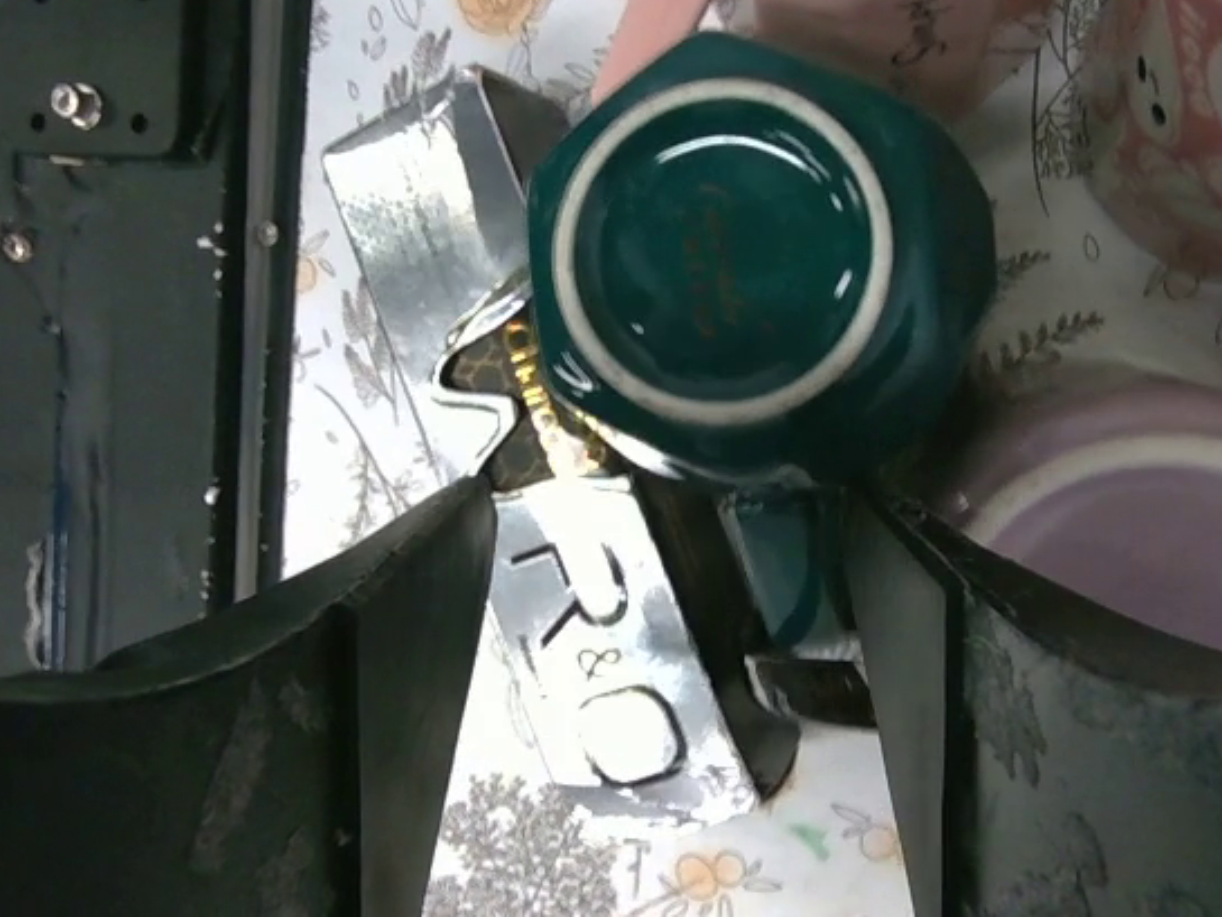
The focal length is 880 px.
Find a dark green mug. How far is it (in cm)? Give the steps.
Position in the image: (765, 267)
Edges: (532, 186), (966, 359)
Size in the image = √((966 − 532)² + (359 − 186)²) = 467 px
Actual size ≈ 6.7 cm
Distance = focal length × actual size ÷ size in the image = 880 × 6.7 ÷ 467 = 12.6 cm
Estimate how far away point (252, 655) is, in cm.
7.6
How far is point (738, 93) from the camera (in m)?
0.116
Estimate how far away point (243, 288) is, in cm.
27.4
